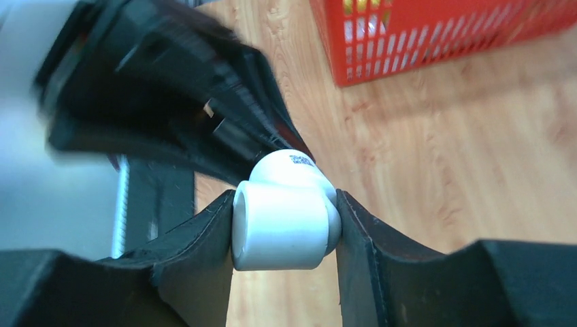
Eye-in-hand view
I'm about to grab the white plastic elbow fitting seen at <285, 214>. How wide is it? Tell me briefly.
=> I'd estimate 4.2 centimeters.
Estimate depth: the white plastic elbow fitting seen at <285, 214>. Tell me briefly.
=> I'd estimate 11.0 centimeters.
